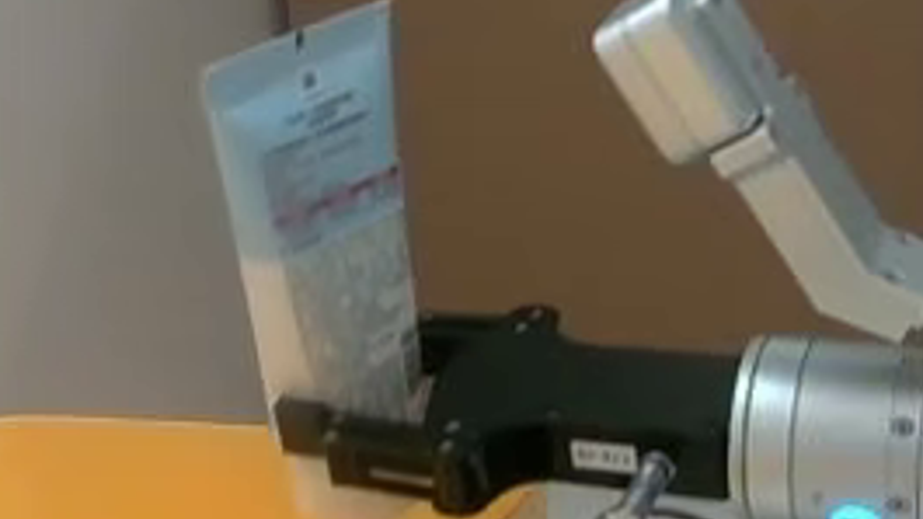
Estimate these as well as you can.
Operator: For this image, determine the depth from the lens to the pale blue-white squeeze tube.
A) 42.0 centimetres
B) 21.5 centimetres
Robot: A
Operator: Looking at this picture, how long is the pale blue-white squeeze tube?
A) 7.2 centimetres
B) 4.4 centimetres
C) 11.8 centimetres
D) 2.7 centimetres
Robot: C
